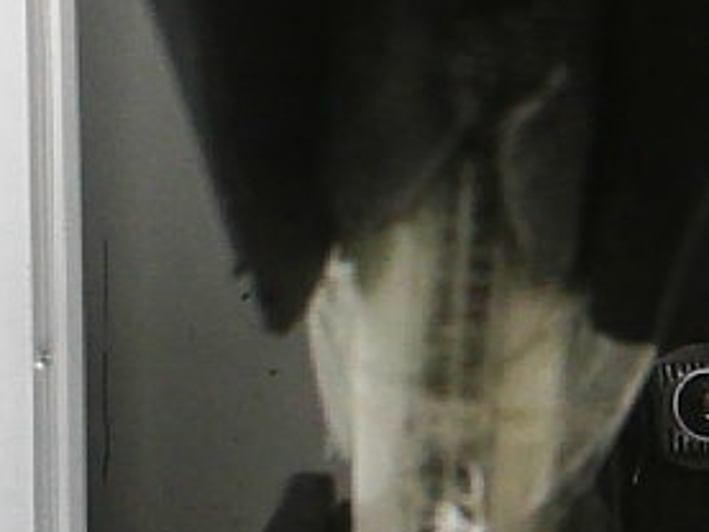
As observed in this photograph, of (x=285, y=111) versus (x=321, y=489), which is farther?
(x=321, y=489)

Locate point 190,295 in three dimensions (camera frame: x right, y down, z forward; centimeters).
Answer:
(-13.1, 2.4, 102.1)

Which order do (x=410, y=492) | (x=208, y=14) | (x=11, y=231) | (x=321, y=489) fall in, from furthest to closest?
(x=11, y=231), (x=321, y=489), (x=410, y=492), (x=208, y=14)

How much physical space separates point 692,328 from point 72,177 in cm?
58.3

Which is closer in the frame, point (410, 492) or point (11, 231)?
point (410, 492)

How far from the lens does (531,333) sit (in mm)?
85

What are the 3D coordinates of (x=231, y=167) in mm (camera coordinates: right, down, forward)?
(-8, -6, 81)

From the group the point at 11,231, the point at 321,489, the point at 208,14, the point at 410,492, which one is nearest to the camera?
the point at 208,14

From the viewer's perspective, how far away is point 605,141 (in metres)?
0.073

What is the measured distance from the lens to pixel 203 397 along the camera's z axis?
1.005m

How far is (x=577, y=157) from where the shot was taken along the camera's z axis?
7.5 cm

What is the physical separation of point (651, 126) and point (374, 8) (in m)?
0.017

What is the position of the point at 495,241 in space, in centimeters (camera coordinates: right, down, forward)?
(0.9, -0.2, 8.0)

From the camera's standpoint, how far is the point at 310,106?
0.253ft

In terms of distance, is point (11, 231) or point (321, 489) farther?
point (11, 231)

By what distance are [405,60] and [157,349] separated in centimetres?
96.1

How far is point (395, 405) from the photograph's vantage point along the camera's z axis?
9.0cm

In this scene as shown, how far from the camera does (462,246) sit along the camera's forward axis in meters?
0.080

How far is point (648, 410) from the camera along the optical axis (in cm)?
87.8

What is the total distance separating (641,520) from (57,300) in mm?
622

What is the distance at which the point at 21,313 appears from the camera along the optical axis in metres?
0.374
